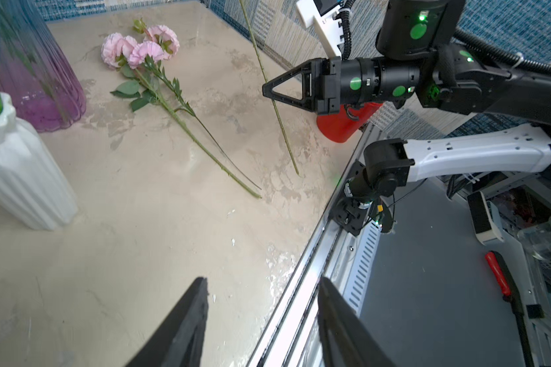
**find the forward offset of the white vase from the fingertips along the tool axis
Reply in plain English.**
Along the tool axis, the white vase sits beyond the tool tip by 0.111 m.

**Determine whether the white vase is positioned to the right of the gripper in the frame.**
no

